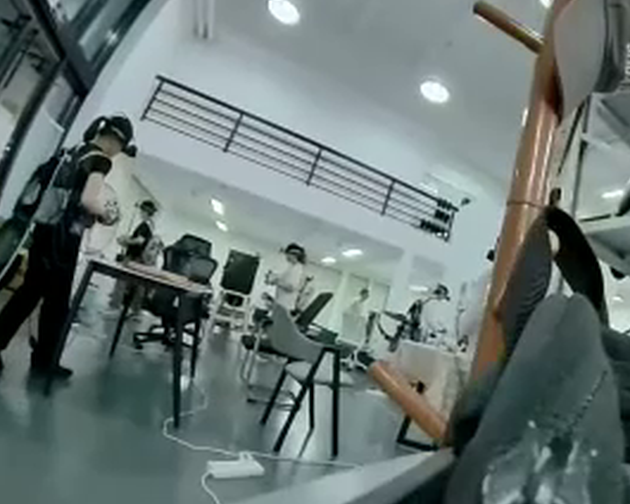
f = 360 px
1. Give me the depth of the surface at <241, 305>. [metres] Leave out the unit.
4.86
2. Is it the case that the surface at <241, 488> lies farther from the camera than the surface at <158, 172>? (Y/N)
N
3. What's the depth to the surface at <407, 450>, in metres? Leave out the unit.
2.21
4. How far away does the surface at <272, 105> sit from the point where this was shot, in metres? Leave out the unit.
6.18
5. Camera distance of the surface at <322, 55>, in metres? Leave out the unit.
6.10
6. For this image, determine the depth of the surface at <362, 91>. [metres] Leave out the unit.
6.45
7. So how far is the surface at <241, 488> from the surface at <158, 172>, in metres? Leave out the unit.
5.51
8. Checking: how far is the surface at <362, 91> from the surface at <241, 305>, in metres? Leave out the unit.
4.26
